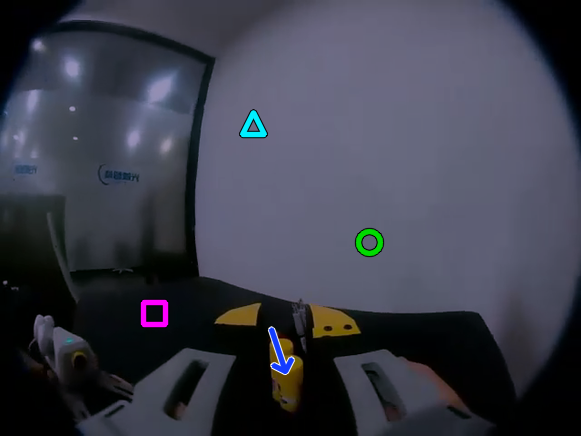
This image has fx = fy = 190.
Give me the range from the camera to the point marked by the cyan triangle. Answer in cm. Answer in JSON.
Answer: {"answer_cm": 72.3}
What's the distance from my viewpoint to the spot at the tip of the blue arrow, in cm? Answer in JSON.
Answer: {"answer_cm": 15.0}
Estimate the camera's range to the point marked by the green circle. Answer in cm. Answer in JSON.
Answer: {"answer_cm": 47.7}
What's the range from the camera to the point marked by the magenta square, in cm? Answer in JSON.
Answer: {"answer_cm": 42.2}
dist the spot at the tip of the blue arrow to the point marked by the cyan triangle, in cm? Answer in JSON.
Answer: {"answer_cm": 80.8}
